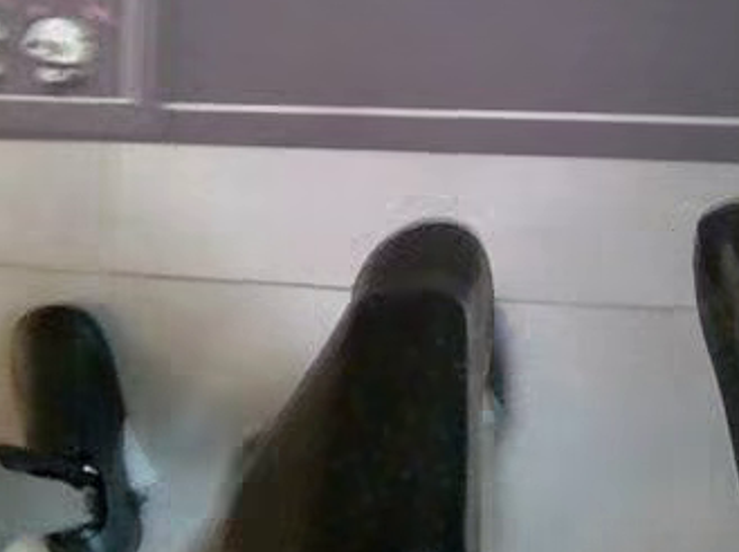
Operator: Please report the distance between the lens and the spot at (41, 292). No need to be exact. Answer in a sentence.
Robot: The depth is 0.68 meters.
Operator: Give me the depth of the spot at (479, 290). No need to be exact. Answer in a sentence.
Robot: It's 0.09 meters away.
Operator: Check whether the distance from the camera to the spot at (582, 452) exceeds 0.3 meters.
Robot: yes
